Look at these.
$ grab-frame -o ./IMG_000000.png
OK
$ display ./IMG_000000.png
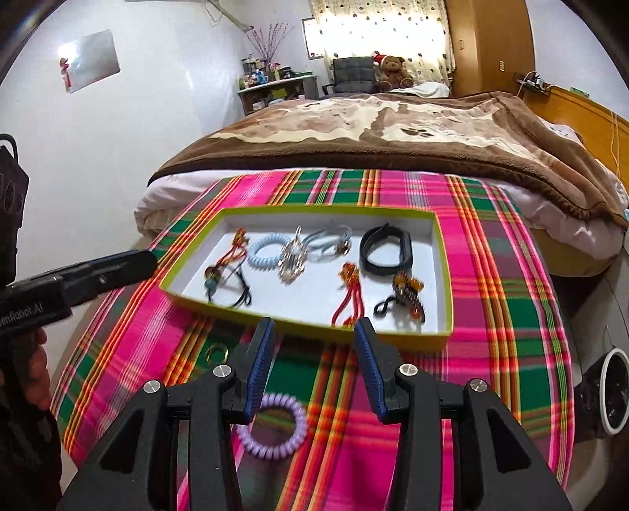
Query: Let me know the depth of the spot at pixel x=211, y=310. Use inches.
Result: 8.1
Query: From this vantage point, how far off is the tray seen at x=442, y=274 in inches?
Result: 7.6
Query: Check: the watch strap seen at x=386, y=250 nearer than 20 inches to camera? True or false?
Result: True
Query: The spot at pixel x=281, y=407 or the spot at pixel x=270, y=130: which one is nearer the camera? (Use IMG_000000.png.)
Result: spot at pixel x=281, y=407
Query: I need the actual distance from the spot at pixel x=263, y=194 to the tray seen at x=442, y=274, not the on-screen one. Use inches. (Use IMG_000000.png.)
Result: 12.1
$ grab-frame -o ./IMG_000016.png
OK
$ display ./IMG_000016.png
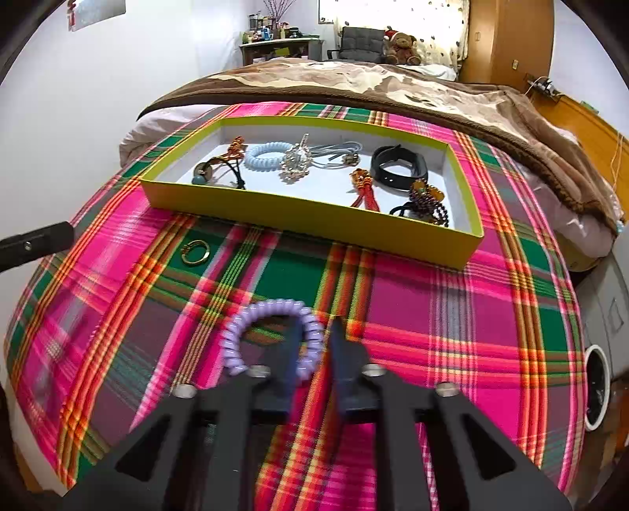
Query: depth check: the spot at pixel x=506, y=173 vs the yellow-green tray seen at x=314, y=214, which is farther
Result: spot at pixel x=506, y=173
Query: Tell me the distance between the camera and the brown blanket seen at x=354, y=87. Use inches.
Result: 27.2
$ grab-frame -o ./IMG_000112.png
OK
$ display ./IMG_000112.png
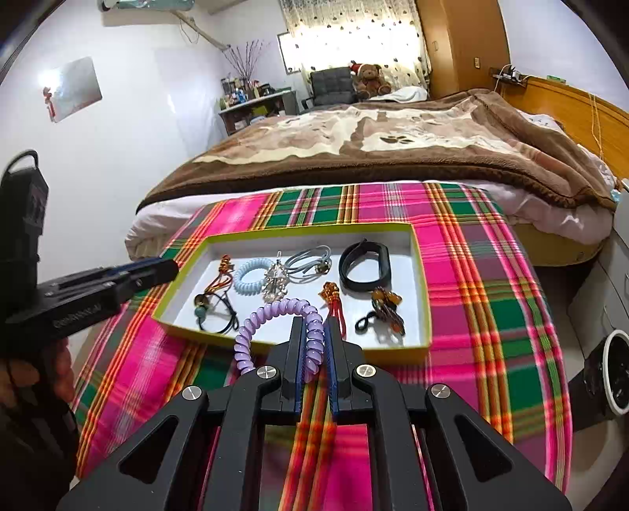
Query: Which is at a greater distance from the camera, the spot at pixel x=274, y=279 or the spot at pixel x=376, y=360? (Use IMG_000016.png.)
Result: spot at pixel x=274, y=279
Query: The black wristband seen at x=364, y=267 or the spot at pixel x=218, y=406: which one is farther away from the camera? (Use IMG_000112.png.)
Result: black wristband seen at x=364, y=267
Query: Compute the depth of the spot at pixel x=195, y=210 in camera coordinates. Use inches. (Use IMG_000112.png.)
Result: 23.9
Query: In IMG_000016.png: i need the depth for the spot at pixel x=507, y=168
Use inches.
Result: 9.7
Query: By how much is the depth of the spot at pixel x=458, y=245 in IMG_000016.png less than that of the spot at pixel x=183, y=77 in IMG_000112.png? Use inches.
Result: 51.2
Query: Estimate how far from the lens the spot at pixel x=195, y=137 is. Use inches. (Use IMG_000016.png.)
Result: 8.9
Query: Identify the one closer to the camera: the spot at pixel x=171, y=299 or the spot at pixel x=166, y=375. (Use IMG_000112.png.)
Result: spot at pixel x=166, y=375
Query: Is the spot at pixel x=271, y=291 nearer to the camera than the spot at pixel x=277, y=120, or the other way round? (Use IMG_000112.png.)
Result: spot at pixel x=271, y=291
